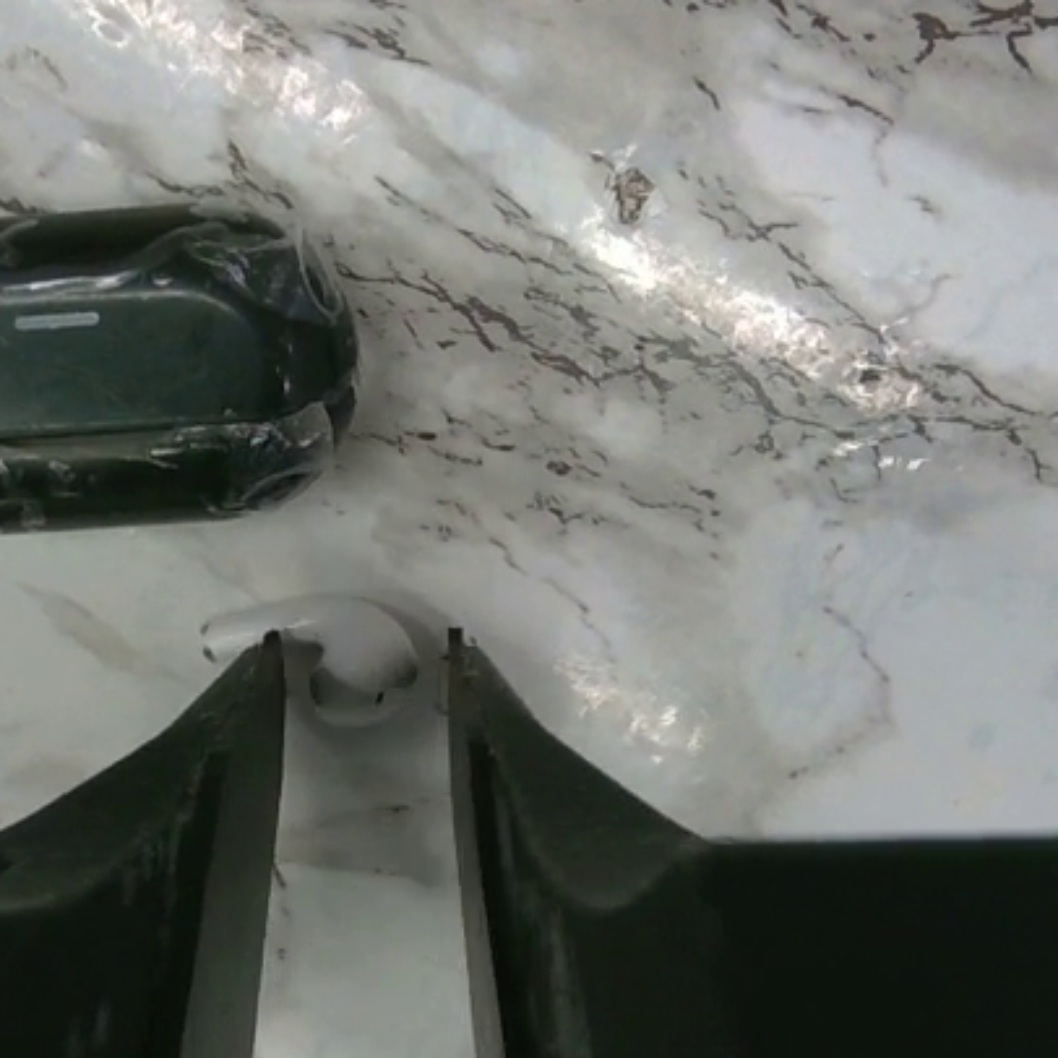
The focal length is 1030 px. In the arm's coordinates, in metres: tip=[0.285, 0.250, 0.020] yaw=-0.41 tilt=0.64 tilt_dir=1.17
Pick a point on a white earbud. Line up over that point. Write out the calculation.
White earbud: at (353, 663)
Where the gripper would land: (365, 659)
Offset right in the picture ≈ -0.002 m
Offset up in the picture ≈ -0.001 m
Picture right, in the arm's axes = (cos(yaw), sin(yaw)) = (cos(-0.41), sin(-0.41)) = (0.917, -0.399)
Picture up, in the arm's axes = (-sin(yaw), cos(yaw)) = (0.399, 0.917)
Move = offset right × picture right + offset up × picture up = -0.002 × (0.917, -0.399) + (-0.001) × (0.399, 0.917) = (-0.002, 0.000) m
Goal = tip + move = (0.285, 0.250) + (-0.002, 0.000) = (0.283, 0.250) m
Distance to move = √((-0.002)² + 0.000²) = 0.002 m
Lined up already (within 0.02 m)? 0.002 < 0.02, so yes
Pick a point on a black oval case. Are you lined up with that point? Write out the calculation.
Black oval case: at (89, 373)
Where the gripper would land: (365, 659)
Offset right in the picture ≈ -0.030 m
Offset up in the picture ≈ 0.045 m
Picture right, in the arm's axes = (cos(yaw), sin(yaw)) = (cos(-0.41), sin(-0.41)) = (0.917, -0.399)
Picture up, in the arm's axes = (-sin(yaw), cos(yaw)) = (0.399, 0.917)
Move = offset right × picture right + offset up × picture up = -0.030 × (0.917, -0.399) + 0.045 × (0.399, 0.917) = (-0.010, 0.053) m
Goal = tip + move = (0.285, 0.250) + (-0.010, 0.053) = (0.275, 0.303) m
Distance to move = √((-0.010)² + 0.053²) = 0.054 m
Lined up (within 0.02 m)? 0.054 ≥ 0.02, so no
